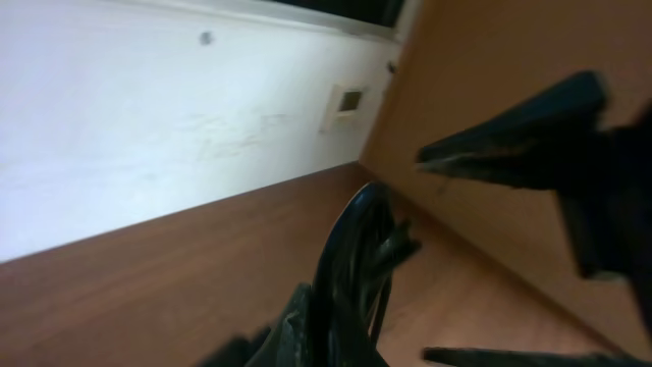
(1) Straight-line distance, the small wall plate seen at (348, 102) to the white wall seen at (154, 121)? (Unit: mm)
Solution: 484
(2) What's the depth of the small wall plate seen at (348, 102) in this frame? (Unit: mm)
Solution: 852
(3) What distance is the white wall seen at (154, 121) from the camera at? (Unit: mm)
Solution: 512
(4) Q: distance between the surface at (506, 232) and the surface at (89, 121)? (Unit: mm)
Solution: 893
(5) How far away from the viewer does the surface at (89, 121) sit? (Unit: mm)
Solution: 445
